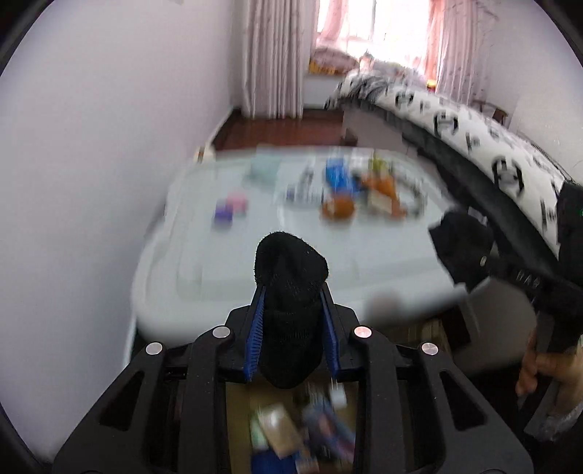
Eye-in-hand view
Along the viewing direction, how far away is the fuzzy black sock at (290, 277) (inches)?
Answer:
4.2 inches
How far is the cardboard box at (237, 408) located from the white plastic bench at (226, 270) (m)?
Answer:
0.282 meters
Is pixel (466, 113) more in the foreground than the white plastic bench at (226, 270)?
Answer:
no
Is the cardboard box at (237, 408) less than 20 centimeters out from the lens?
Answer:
no
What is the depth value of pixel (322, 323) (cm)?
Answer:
9.8 centimeters
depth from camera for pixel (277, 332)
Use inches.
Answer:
3.9 inches
